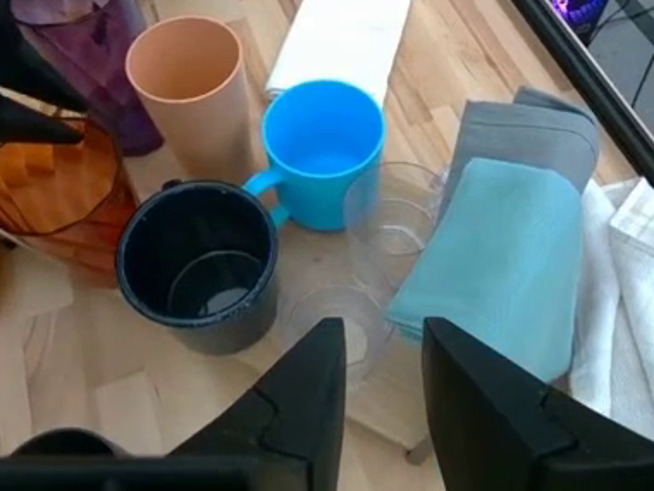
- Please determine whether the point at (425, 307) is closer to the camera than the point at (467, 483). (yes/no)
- no
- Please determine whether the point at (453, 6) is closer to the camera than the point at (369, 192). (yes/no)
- no
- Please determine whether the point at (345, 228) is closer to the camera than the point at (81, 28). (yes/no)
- no
